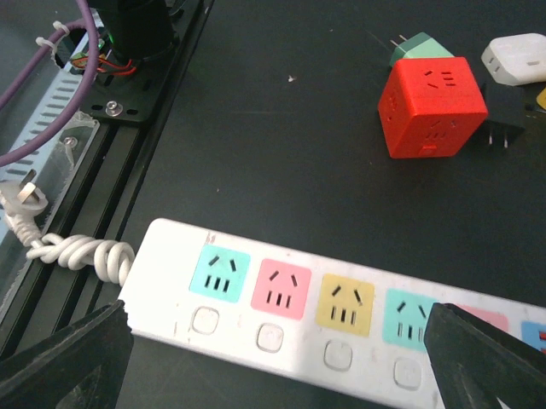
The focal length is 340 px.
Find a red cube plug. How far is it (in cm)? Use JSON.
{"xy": [432, 108], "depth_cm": 24.6}
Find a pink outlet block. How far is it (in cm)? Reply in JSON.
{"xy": [281, 289], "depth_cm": 21.8}
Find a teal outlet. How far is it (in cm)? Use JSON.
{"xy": [223, 267], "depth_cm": 22.4}
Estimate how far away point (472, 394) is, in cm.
7.8
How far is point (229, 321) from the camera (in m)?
0.209
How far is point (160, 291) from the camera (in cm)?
21.7
